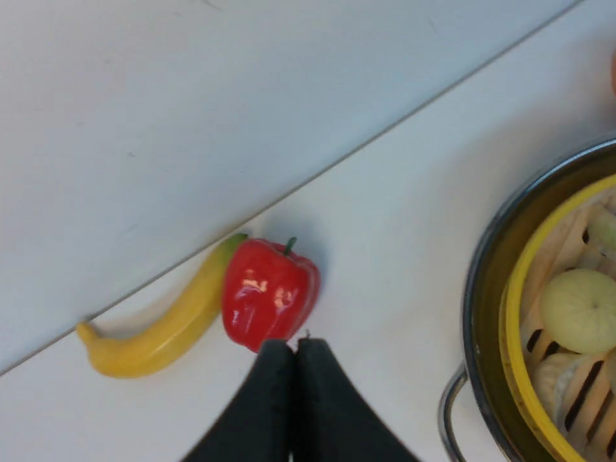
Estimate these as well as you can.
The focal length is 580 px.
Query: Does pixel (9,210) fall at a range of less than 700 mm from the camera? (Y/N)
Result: Y.
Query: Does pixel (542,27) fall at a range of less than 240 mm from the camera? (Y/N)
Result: N.
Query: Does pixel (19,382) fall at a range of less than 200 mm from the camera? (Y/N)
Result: N.
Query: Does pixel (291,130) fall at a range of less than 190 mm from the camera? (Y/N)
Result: N.
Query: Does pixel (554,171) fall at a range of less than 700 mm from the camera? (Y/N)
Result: Y.
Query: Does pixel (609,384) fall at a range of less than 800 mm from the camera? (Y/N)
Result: Y.
